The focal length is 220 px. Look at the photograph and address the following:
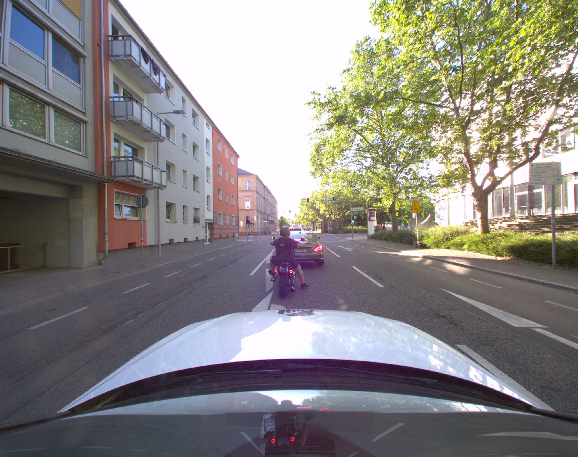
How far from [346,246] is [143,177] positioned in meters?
14.4

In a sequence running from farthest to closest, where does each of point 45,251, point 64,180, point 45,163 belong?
point 45,251
point 64,180
point 45,163

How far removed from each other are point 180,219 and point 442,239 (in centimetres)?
1760

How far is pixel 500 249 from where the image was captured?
30.7 feet

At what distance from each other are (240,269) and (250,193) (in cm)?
4214

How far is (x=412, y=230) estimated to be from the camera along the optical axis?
16.6 meters

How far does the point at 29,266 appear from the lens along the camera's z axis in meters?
9.09

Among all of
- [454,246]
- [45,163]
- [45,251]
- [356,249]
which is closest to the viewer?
[45,163]

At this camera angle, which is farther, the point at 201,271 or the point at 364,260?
the point at 364,260

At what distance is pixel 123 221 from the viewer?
35.0 feet

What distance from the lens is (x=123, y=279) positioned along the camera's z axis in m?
7.52

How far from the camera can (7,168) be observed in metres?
6.56

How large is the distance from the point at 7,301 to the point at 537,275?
1413 cm

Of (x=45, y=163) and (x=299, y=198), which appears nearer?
(x=45, y=163)

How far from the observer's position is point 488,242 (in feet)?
33.3

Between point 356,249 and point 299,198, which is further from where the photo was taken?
point 299,198

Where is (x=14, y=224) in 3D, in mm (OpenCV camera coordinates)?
(-11748, -110, 9107)

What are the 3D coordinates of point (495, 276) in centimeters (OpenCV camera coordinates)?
(644, 154, 687)

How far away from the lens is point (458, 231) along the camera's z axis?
13.3 metres

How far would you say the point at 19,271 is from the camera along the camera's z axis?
822 cm

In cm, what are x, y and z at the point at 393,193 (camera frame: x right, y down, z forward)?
(951, -320, 2056)

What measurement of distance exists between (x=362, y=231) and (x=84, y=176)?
4989 centimetres

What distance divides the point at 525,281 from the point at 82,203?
15720mm
